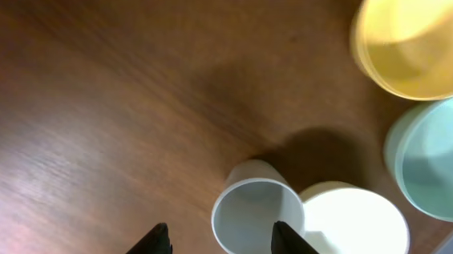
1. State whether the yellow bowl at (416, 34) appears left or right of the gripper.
Right.
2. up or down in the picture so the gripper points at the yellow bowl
Up.
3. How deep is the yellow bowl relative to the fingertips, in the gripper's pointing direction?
~19.6 cm.
